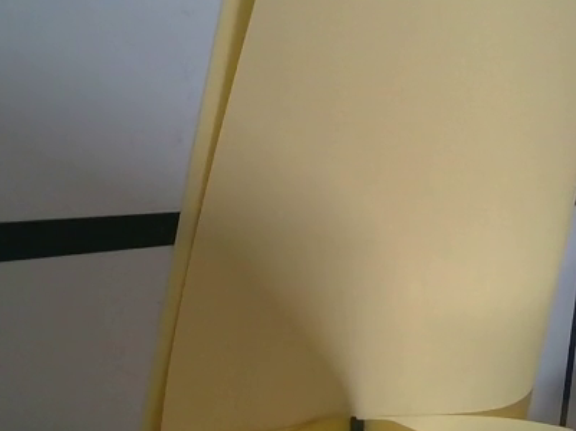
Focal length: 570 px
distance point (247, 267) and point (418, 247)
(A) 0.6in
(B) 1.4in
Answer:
(B) 1.4in
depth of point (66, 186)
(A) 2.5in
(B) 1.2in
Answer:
(A) 2.5in
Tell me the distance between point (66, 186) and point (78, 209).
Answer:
0.1in
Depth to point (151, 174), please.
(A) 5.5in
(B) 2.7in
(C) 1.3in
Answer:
(B) 2.7in
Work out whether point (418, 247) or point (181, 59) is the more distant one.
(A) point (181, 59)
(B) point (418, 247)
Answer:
(B) point (418, 247)
